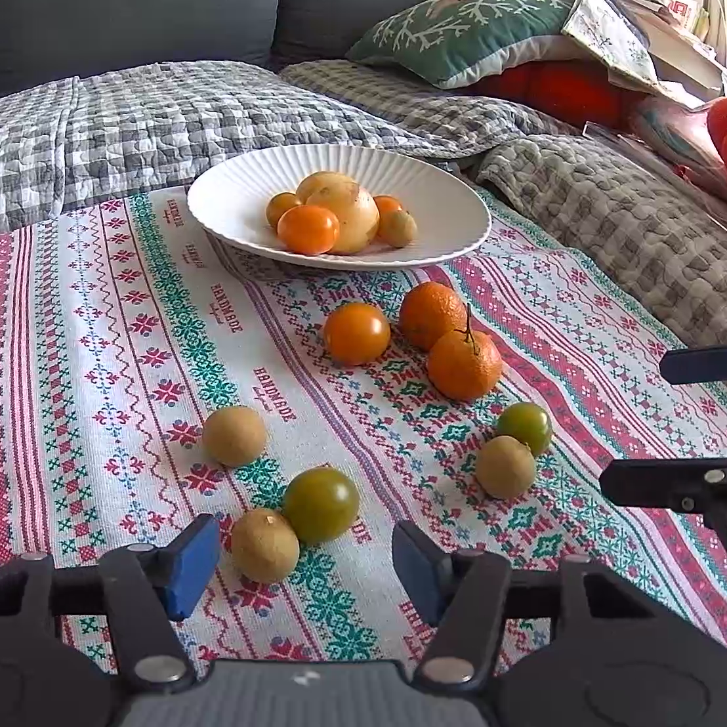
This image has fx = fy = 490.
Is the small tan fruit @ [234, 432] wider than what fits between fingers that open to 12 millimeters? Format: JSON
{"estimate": true}
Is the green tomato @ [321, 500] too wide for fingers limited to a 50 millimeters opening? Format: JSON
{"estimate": false}
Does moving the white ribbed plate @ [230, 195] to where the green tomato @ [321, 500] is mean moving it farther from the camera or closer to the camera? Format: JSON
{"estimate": "closer"}
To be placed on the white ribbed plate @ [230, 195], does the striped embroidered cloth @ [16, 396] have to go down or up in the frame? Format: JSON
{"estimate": "up"}
